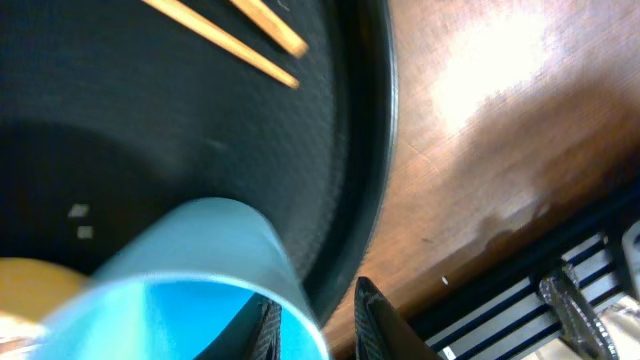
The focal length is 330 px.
Range to the blue cup at column 190, row 261? Use a full sentence.

From where the picture was taken, the blue cup at column 190, row 261 is about 8.0 centimeters away.

Can you tell how far pixel column 507, row 200 is from the camera? Use a full sentence.

In this image, the depth of pixel column 507, row 200 is roughly 19.0 centimeters.

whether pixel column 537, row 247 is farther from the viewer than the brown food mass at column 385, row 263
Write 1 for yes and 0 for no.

I can't tell, because I don't see any brown food mass.

